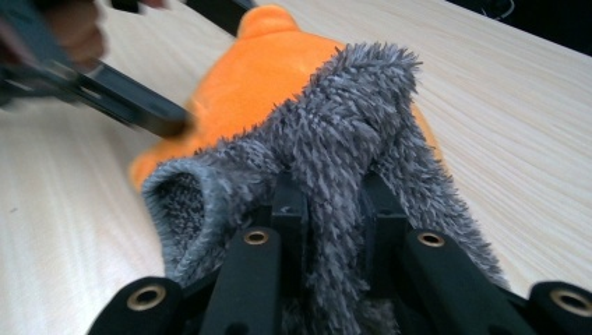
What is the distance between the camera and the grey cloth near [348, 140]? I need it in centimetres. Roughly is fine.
about 9 centimetres
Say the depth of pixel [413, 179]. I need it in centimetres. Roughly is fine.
about 9 centimetres
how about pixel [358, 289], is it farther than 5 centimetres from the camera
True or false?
true
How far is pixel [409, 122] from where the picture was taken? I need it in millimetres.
about 95 millimetres
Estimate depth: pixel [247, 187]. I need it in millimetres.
about 91 millimetres
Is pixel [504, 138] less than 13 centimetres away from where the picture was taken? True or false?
false
